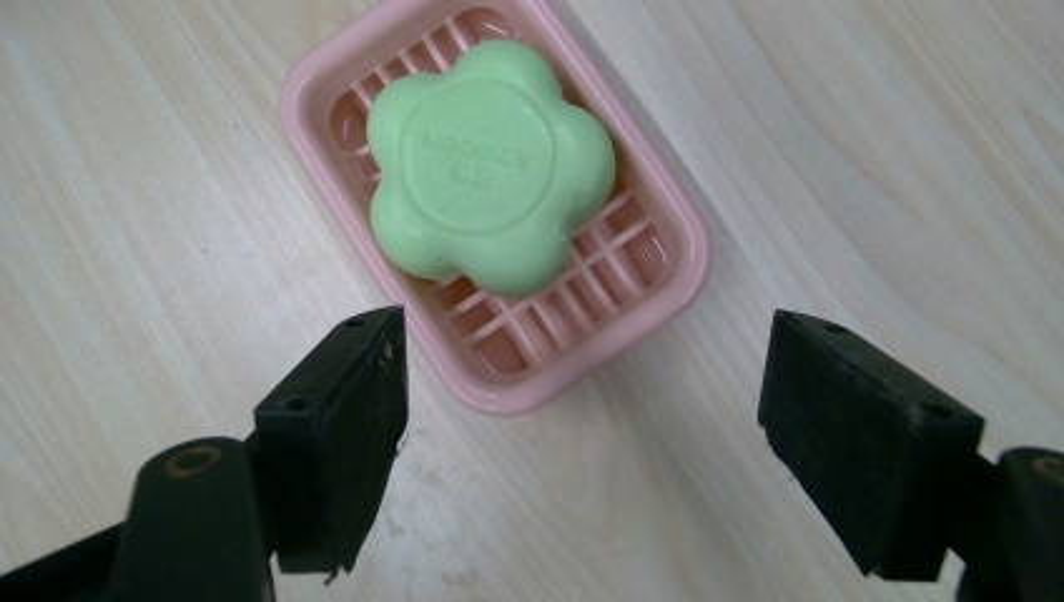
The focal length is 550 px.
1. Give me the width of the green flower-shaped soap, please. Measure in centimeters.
6.2 centimeters
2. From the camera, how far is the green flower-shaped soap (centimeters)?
13.1 centimeters
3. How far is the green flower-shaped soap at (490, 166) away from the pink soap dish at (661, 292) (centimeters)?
5.6 centimeters
